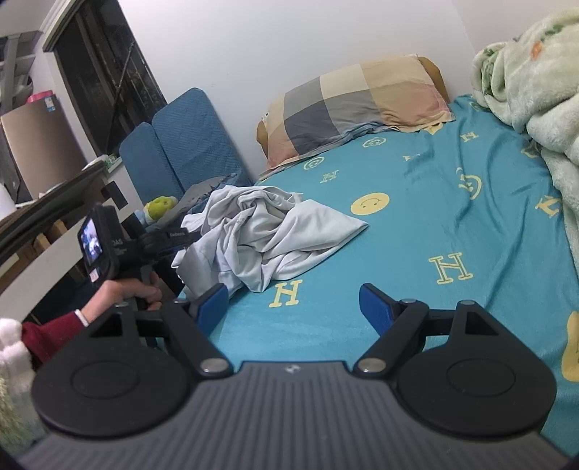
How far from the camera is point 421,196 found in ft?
1.321

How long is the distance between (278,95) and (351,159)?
67.9 cm

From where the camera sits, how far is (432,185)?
1.378 ft

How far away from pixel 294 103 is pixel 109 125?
1.461 m

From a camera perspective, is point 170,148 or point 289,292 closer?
point 289,292

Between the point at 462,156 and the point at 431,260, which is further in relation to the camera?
the point at 462,156

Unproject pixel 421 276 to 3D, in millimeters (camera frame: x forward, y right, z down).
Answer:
(263, 136, 56)

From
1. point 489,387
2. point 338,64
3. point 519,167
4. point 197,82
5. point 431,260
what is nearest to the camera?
point 489,387

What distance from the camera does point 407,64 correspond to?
834 mm

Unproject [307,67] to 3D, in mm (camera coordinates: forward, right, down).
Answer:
(1064, 58, -703)

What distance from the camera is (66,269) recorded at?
0.523 meters

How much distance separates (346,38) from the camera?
956 mm

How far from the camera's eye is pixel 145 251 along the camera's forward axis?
29.4 centimetres

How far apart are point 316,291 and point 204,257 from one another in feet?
0.512

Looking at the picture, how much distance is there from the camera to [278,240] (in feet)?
1.211

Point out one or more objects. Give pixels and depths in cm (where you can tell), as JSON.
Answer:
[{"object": "crumpled white garment", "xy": [261, 235], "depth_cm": 36.3}, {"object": "checked pillow", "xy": [362, 105], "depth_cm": 85.6}, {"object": "pale green blanket", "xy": [536, 83]}, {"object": "teal bed sheet", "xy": [452, 217], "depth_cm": 32.5}]

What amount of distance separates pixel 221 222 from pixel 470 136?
0.565 metres

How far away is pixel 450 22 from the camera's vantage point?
0.793 meters
